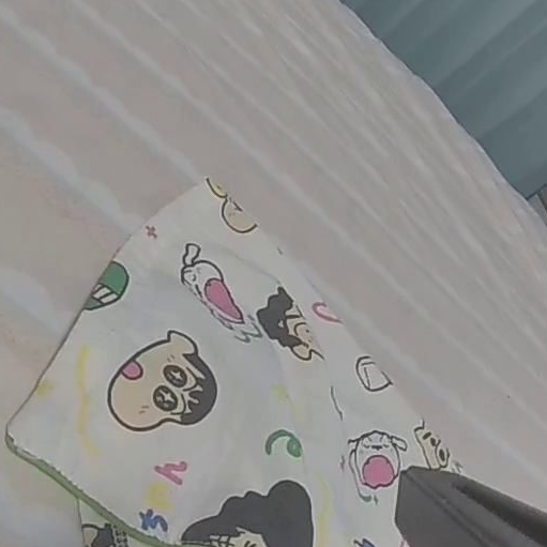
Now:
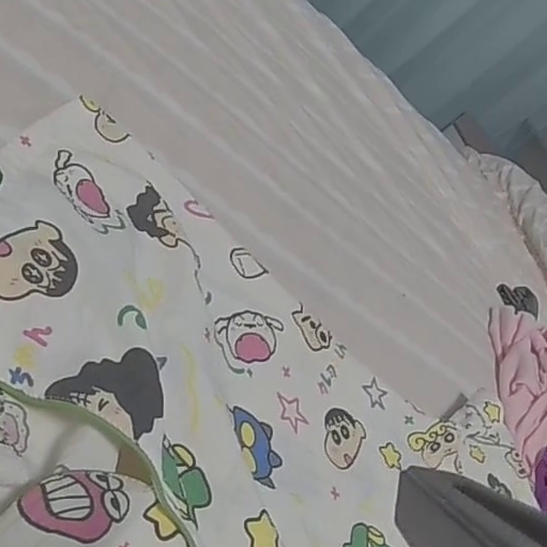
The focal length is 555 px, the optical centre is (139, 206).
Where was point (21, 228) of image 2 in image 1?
[152, 342]
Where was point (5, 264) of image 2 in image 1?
[135, 388]
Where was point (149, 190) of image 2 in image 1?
[279, 291]
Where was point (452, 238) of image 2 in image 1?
[546, 326]
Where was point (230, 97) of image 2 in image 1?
[344, 176]
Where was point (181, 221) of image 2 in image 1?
[312, 327]
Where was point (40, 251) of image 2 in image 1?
[174, 368]
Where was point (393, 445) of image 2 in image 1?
out of view
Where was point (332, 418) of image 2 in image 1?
hidden
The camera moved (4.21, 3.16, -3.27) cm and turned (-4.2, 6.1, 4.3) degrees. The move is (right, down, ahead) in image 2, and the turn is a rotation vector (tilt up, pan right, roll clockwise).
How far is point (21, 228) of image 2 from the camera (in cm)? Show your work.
Match in image 1: (152, 342)
Lens distortion: small
Without the rotation = (152, 342) rotated by (4.2, -6.1, -4.3) degrees = (102, 301)
Disparity in x = 102 - 21 = 81 px
Pixels from centre = 102 - 139 = -37 px
Depth = (focal length * move right - pixels from centre * move ahead) / disparity = (555 * 4.21 - (-37) * (-3.27)) / 81 = (2336.55 - 120.99) / 81 = 2215.56 / 81 = 27.4 cm
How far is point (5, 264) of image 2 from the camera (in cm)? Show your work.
Match in image 1: (135, 388)
Lens distortion: small
Without the rotation = (135, 388) rotated by (4.2, -6.1, -4.3) degrees = (88, 347)
Disparity in x = 88 - 5 = 83 px
Pixels from centre = 88 - 139 = -51 px
Depth = (focal length * move right - pixels from centre * move ahead) / disparity = (555 * 4.21 - (-51) * (-3.27)) / 83 = (2336.55 - 166.77) / 83 = 2169.78 / 83 = 26.1 cm
